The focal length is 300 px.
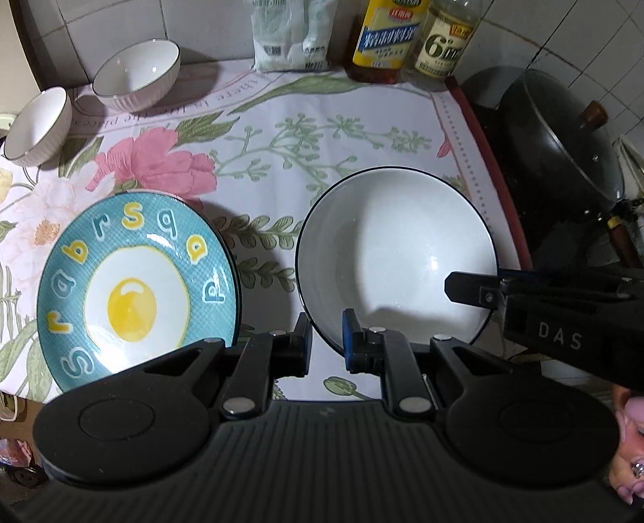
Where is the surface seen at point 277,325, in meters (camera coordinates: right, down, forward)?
(-0.042, 0.067, 0.254)

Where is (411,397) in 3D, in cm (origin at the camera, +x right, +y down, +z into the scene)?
(2.0, 3.5, 6.2)

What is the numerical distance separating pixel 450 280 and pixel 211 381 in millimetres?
137

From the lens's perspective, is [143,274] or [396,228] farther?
[143,274]

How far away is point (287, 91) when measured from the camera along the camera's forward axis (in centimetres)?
34.1

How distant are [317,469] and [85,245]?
0.930 feet

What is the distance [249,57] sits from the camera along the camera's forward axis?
0.363m

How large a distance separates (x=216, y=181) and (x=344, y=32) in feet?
0.874

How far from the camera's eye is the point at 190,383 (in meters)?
0.065

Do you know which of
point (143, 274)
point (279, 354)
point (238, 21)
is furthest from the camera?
point (238, 21)

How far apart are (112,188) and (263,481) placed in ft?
1.106

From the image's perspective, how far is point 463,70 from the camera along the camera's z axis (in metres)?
0.414

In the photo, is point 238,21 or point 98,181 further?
point 238,21

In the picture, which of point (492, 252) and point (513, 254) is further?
point (513, 254)

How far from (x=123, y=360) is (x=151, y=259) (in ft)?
0.301

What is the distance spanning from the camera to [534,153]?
313 millimetres

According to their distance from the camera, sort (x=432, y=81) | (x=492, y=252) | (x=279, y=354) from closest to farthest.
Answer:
(x=279, y=354)
(x=492, y=252)
(x=432, y=81)

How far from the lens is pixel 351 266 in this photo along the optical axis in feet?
0.625

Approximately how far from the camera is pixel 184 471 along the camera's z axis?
0.037m

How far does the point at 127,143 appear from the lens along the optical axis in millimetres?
285

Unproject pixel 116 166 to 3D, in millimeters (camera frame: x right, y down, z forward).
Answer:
(-240, -95, 275)

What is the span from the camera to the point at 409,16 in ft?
0.876

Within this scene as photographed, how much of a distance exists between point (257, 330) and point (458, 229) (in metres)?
0.180
